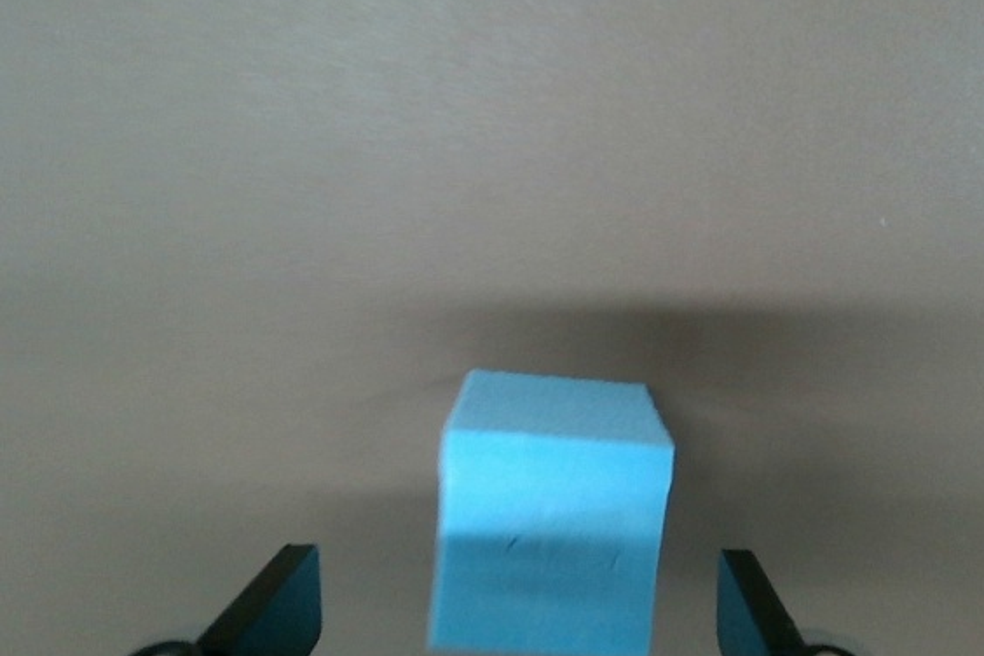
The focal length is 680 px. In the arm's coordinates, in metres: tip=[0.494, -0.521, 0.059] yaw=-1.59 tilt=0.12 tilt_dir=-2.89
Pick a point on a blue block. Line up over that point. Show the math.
Blue block: at (550, 519)
Going straight down, the gripper lands at: (521, 561)
Offset right in the image ≈ 0.008 m
Offset up in the image ≈ 0.015 m
Image right, in the arm's axes = (cos(yaw), sin(yaw)) = (cos(-1.59), sin(-1.59)) = (-0.019, -1.000)
Image up, in the arm's axes = (-sin(yaw), cos(yaw)) = (1.000, -0.019)
Move = offset right × image right + offset up × image up = 0.008 × (-0.019, -1.000) + 0.015 × (1.000, -0.019) = (0.015, -0.008) m
Goal = tip + move = (0.494, -0.521) + (0.015, -0.008) = (0.509, -0.529) m
Distance to move = √(0.015² + (-0.008)²) = 0.017 m
Lined up to begin with (within 0.02 m)? 0.017 < 0.02, so yes
